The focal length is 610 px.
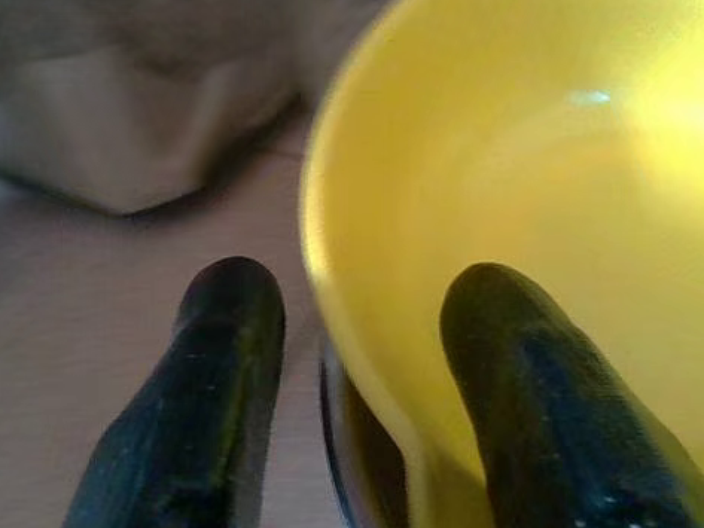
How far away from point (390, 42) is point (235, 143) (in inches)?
3.15

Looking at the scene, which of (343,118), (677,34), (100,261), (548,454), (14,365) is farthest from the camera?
(100,261)

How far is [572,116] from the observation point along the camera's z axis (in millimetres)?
151

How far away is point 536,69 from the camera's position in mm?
143

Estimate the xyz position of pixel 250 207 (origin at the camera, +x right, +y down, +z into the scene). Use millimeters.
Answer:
(-33, -18, 196)

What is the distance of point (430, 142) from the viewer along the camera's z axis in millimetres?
135

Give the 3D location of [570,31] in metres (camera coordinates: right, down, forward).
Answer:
(0.051, -0.054, 0.141)

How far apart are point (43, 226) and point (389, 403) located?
0.17 m

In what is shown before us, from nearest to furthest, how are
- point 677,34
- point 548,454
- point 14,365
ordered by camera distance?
point 548,454
point 677,34
point 14,365

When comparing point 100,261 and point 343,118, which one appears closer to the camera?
point 343,118

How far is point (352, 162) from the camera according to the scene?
11.3cm

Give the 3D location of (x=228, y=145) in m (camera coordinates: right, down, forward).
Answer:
(-0.038, -0.036, 0.183)

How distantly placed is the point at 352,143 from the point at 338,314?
0.04 metres

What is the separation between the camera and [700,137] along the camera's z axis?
0.493ft

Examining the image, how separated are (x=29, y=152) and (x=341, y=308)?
131mm

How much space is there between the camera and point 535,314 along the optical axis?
8.2cm

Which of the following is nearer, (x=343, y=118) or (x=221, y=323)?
(x=221, y=323)

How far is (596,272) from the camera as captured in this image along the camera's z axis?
0.14m

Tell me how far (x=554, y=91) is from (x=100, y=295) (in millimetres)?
140

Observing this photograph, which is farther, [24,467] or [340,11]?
[340,11]

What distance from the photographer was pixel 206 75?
6.52 inches

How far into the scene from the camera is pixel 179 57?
6.20 inches

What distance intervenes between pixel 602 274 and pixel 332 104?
78mm
